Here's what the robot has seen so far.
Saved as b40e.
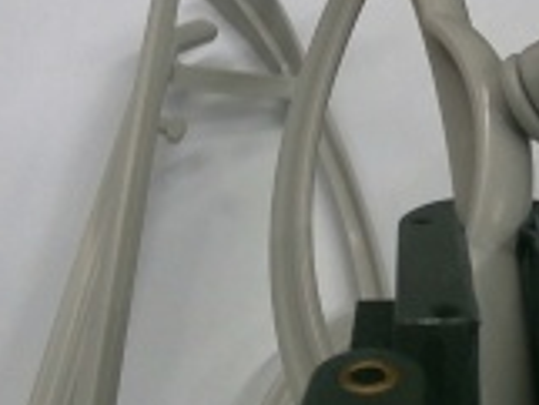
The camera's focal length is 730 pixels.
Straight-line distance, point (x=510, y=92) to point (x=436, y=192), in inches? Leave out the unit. 8.2
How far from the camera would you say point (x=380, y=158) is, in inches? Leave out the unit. 11.8
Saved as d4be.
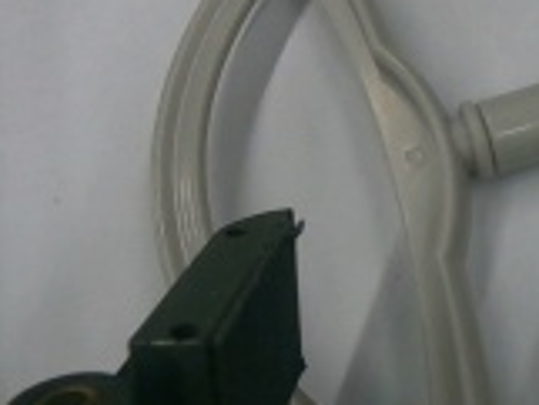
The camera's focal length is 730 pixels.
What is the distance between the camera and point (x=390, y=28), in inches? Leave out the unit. 5.6
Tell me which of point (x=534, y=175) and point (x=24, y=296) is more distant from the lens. point (x=24, y=296)
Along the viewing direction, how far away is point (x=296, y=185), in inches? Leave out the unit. 5.5
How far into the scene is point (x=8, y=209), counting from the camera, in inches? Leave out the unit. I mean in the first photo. 10.0
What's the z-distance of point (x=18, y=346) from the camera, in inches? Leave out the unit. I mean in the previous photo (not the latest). 8.9
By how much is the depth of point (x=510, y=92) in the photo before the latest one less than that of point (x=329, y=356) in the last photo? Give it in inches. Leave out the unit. 1.4
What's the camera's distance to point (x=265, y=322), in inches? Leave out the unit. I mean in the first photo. 9.6
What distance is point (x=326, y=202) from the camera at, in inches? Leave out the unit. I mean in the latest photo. 5.3
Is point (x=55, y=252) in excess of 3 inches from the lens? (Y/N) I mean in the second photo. Y
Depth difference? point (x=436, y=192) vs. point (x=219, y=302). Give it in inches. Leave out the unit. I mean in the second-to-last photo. 1.8
